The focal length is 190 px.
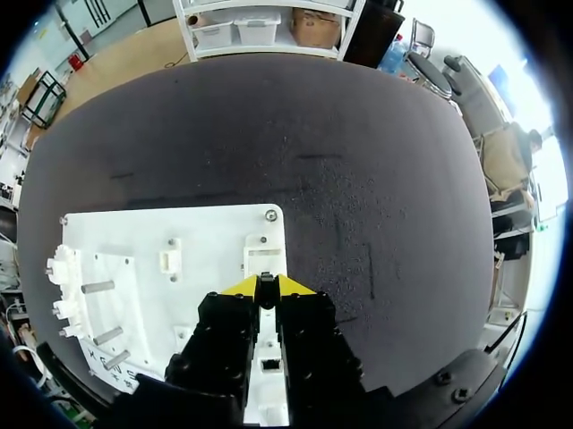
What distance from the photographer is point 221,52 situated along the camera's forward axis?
894 mm

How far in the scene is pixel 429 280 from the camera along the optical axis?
159 mm

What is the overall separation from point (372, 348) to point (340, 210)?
0.512ft

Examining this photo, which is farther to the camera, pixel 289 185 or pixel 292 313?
pixel 289 185

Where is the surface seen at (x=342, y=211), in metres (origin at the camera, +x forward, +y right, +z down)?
(0.167, 0.061, 0.002)

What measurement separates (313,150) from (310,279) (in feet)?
0.394

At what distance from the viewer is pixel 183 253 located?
0.465ft

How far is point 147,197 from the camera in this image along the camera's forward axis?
6.14 inches

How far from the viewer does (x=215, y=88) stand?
18.6 cm

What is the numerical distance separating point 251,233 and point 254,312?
0.079 m

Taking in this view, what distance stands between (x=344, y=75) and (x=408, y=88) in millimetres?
142

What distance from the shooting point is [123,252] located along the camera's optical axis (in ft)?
0.444

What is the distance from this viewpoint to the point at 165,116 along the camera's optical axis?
0.175 meters

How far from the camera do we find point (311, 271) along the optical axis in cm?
15.5

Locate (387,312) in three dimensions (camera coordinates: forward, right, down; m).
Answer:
(0.150, 0.115, 0.107)

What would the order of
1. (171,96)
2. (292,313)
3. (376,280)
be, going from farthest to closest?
(171,96)
(376,280)
(292,313)

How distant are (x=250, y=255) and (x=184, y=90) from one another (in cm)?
21.3

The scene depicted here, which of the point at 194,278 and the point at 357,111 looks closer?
the point at 194,278

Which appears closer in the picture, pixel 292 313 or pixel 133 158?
pixel 292 313

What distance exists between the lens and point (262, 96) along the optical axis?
0.187 m

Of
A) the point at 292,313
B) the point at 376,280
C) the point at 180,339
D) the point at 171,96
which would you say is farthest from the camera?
the point at 171,96

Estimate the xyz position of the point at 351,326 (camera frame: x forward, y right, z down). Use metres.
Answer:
(0.146, 0.072, 0.113)

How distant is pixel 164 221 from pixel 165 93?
173 millimetres
